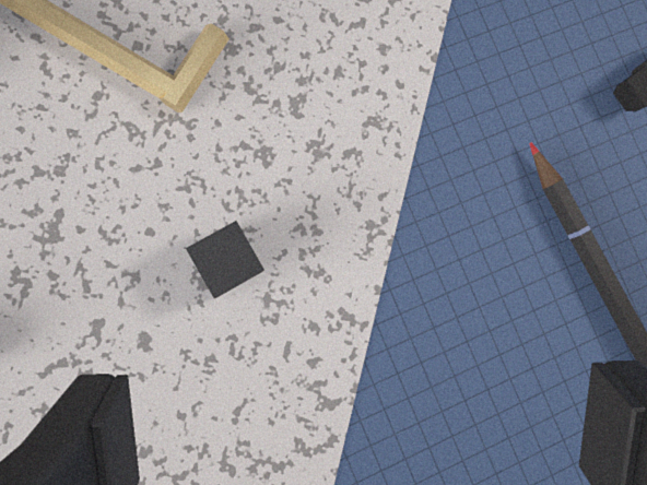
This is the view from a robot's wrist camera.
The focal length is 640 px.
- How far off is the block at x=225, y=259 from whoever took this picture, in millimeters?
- 214 mm
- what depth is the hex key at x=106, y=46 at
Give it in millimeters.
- 226 mm
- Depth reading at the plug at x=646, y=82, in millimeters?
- 249 mm
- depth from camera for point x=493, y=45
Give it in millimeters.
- 256 mm
